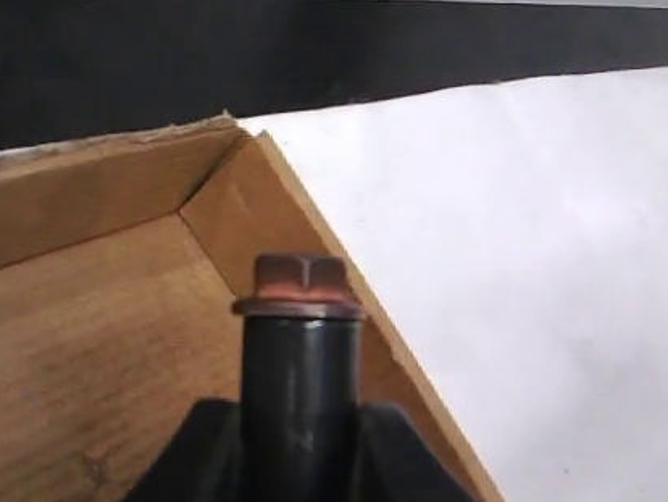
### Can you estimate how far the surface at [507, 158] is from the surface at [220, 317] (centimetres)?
Close to 18.2 cm.

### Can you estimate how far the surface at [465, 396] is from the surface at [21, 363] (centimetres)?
Close to 14.5 cm.

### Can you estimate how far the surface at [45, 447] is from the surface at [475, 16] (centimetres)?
Close to 31.1 cm.

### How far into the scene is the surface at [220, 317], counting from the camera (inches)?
Roughly 8.8 in from the viewpoint.

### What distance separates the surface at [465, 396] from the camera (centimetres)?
It's 26.7 cm away.

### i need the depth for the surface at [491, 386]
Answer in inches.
10.9 in.

